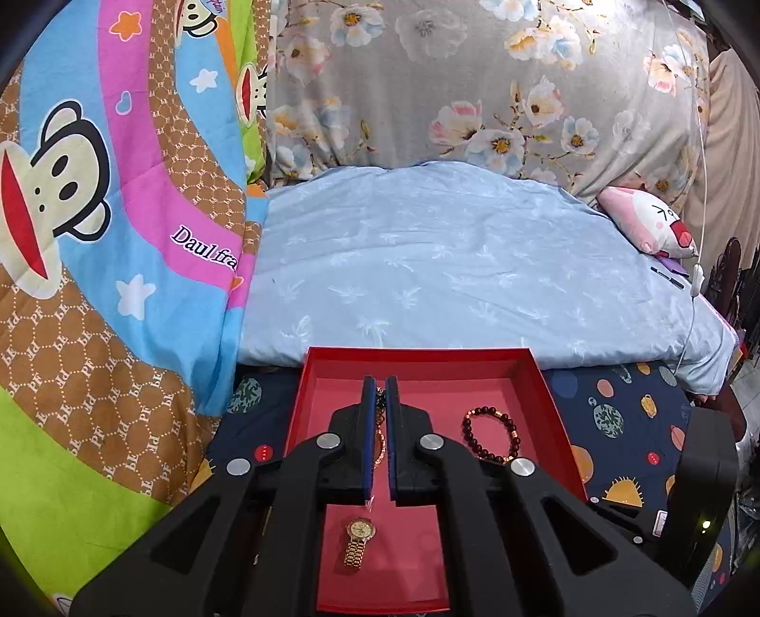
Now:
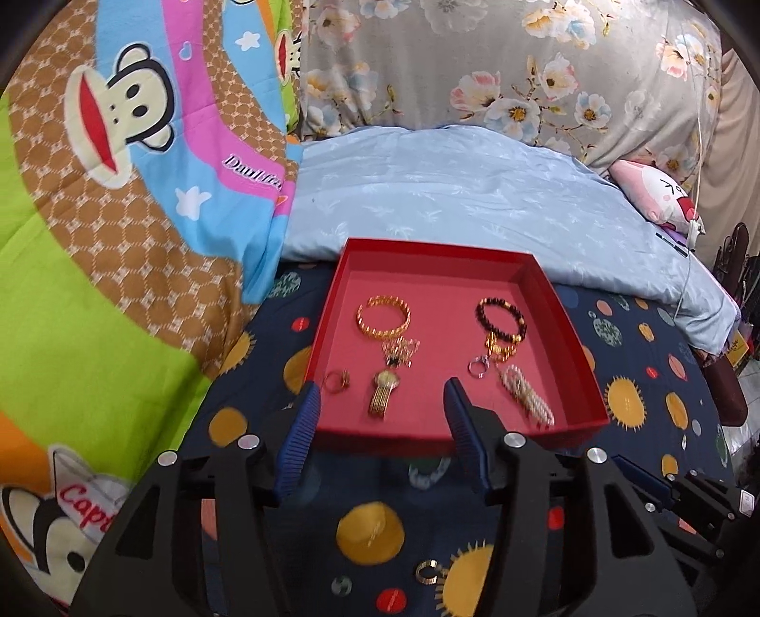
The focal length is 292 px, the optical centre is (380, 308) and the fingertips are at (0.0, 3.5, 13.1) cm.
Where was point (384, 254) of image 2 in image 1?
[354, 363]
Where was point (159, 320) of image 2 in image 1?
[113, 459]
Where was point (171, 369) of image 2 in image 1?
[136, 516]
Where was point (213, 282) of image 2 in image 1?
[165, 403]
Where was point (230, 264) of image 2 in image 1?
[180, 380]
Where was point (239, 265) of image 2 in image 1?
[188, 387]
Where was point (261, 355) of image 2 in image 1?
[225, 490]
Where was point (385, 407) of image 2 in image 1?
[360, 563]
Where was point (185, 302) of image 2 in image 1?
[138, 432]
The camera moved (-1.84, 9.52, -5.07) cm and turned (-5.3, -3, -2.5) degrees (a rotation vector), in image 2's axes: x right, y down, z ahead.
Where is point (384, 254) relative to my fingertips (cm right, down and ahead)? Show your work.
Same point in image 1: (354, 363)
Lens distortion: small
Corrected for the turn = (354, 363) rotated by (5.3, 3, 2.5) degrees = (368, 334)
Shift in y = 334 − 254 = 80 px
Pixels from centre = 334 − 308 = 26 px
Depth = (focal length × move down − pixels from centre × move ahead) ÷ shift = (292 × 9.52 − 26 × (-5.07)) ÷ 80 = (2779.84 − (-131.82)) ÷ 80 = 2911.66 ÷ 80 = 36.4 cm
Right of the camera = (x − centre x) × depth ÷ focal length = (384 − 380) × 36.4 ÷ 292 = 0.5 cm
Down from the camera = (y − centre y) × depth ÷ focal length = (254 − 308) × 36.4 ÷ 292 = -6.7 cm
Offset = (right, down, depth) − fingertips = (0.5, -6.7, 36.4) − (0.0, 3.5, 13.1) = (0.5, -10.2, 23.3) cm
Between the fingers? no
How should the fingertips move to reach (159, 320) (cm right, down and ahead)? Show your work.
Same point in image 1: (113, 459)
Lens distortion: too large to triangulate
Estimated depth ≈ 21.9 cm
Right of the camera ≈ -21.0 cm
Down from the camera ≈ 1.1 cm
Offset = (right, down, depth) − fingertips = (-21.0, 1.1, 21.9) − (0.0, 3.5, 13.1) = (-21.0, -2.4, 8.8) cm
Between the fingers? no
